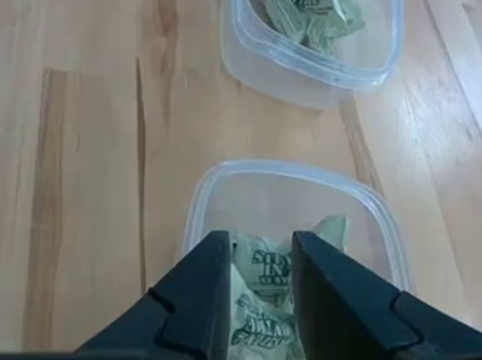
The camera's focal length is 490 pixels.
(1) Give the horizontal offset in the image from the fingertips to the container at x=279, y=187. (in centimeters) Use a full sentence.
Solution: The horizontal offset in the image from the tool tip to the container at x=279, y=187 is 1.0cm right.
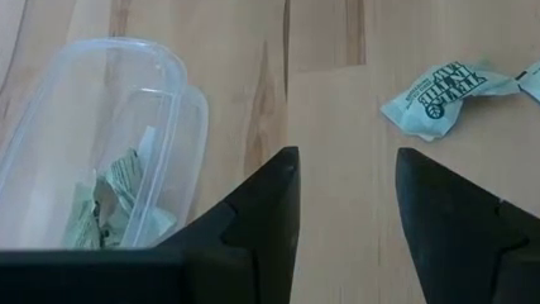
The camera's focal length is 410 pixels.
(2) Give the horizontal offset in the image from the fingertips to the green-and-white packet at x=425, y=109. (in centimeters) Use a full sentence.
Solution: The horizontal offset in the image from the tool tip to the green-and-white packet at x=425, y=109 is 4.0cm right.
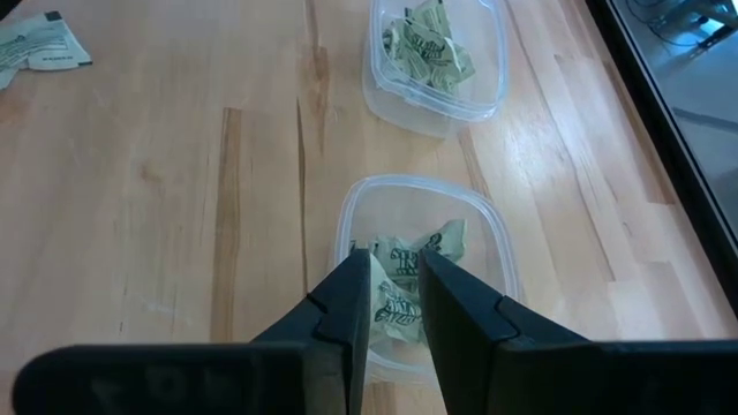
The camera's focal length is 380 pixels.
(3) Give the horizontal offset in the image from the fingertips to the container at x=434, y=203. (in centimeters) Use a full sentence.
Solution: The horizontal offset in the image from the tool tip to the container at x=434, y=203 is 2.1cm right.
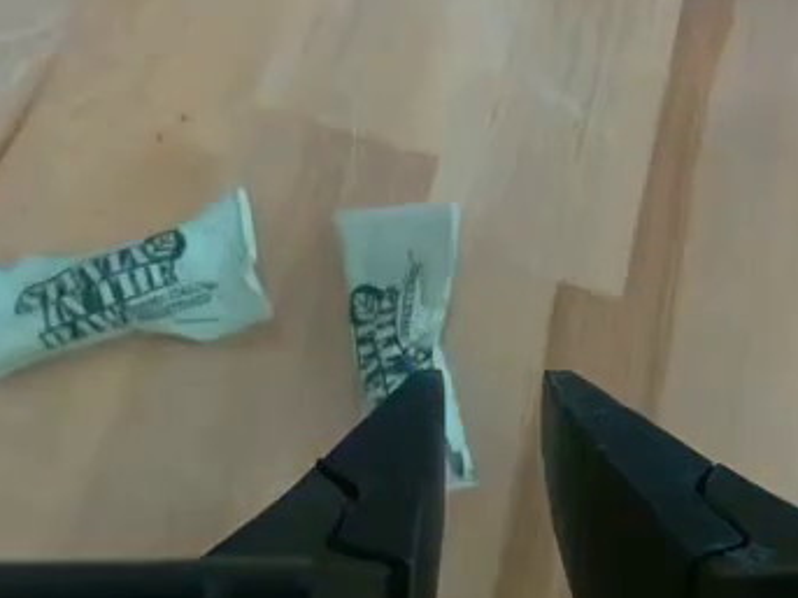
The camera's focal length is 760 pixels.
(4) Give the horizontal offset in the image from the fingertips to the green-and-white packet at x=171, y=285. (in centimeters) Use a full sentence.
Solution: The horizontal offset in the image from the tool tip to the green-and-white packet at x=171, y=285 is 6.0cm left.
